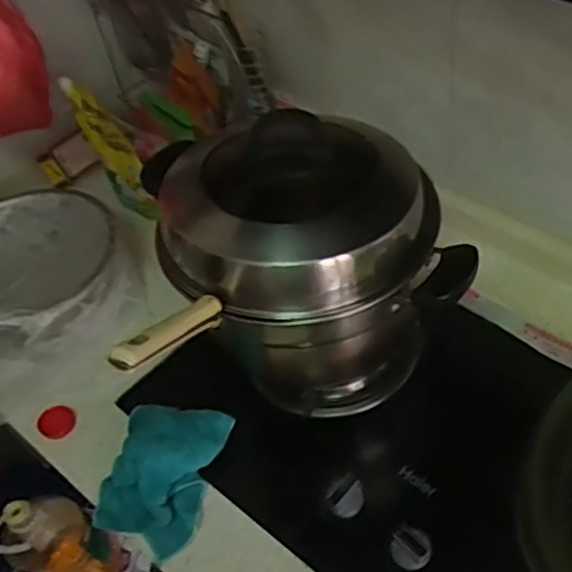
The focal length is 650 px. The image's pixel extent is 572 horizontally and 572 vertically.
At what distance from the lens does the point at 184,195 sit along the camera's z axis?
0.66 m

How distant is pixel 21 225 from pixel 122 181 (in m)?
0.16

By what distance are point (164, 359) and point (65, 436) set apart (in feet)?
0.49

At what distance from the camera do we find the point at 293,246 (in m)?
0.59

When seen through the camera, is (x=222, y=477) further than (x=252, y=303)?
Yes

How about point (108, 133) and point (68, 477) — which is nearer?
point (68, 477)

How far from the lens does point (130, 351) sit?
19.57 inches

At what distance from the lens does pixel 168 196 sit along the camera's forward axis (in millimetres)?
651

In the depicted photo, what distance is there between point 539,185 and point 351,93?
0.29m

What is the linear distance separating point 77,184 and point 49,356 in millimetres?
387

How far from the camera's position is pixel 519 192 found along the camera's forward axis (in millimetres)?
819

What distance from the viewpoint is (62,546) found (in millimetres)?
1498

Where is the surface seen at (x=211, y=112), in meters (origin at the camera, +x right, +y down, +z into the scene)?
(-0.109, -0.270, 1.097)

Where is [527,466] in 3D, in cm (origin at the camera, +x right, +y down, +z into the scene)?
(23.2, 17.3, 58.2)

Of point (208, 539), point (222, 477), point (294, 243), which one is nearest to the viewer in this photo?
point (294, 243)

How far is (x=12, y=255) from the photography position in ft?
3.17

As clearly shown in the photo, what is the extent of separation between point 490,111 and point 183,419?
1.707 feet

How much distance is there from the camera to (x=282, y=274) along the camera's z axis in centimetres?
63.5

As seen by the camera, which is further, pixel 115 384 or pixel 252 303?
pixel 115 384

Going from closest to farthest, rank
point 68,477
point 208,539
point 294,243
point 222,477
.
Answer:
point 294,243, point 208,539, point 68,477, point 222,477

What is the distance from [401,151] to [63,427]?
0.52m

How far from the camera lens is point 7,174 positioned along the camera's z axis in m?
1.15

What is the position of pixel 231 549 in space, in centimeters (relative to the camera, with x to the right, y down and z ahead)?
(-5.5, 28.1, 67.8)
